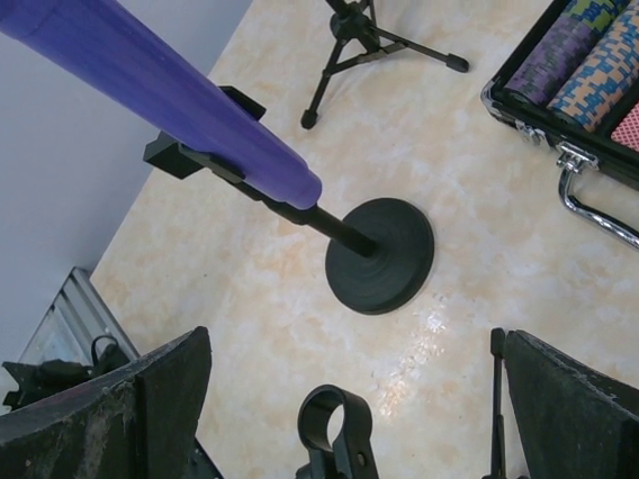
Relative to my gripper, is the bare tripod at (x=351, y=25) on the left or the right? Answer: left
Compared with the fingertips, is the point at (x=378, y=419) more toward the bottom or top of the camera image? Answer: bottom
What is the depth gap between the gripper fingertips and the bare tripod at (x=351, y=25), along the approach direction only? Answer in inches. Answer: 16.3 inches
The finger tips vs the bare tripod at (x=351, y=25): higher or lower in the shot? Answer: lower
